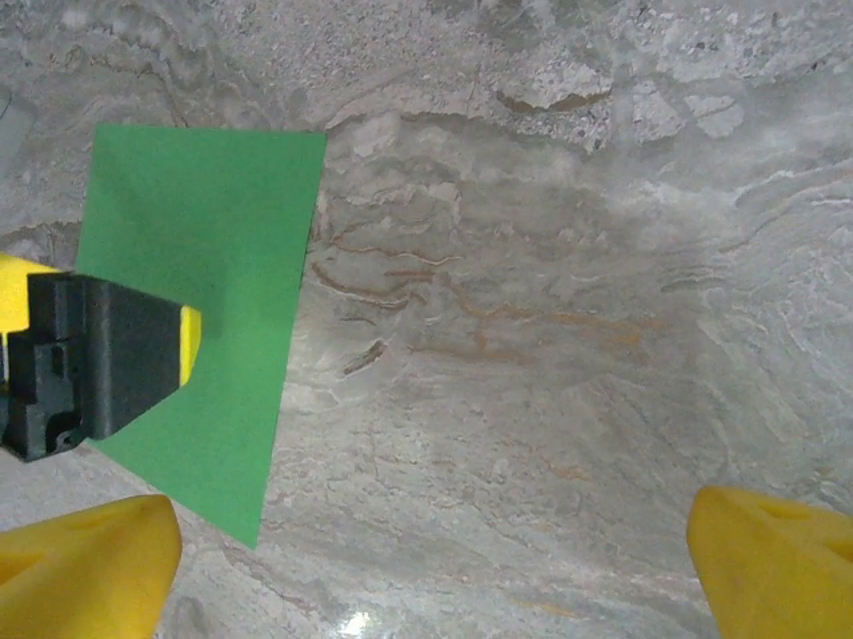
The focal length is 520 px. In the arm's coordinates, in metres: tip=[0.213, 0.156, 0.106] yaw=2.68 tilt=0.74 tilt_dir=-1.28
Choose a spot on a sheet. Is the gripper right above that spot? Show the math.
Sheet: at (201, 254)
Spot straight below the gripper: (580, 441)
Error right in the picture ~ -0.190 m
Error up in the picture ~ 0.084 m
Picture right, in the arm's axes = (cos(yaw), sin(yaw)) = (cos(2.68), sin(2.68)) = (-0.895, 0.445)
Picture up, in the arm's axes = (-sin(yaw), cos(yaw)) = (-0.445, -0.895)
Move = error right * picture right + error up * picture up = -0.190 * (-0.895, 0.445) + 0.084 * (-0.445, -0.895) = (0.133, -0.160) m
Target = tip + move = (0.213, 0.156) + (0.133, -0.160) = (0.346, -0.004) m
Length of the move = sqrt(0.133**2 + (-0.160)**2) = 0.208 m
Lined up (within 0.02 m)? 0.208 >= 0.02, so no
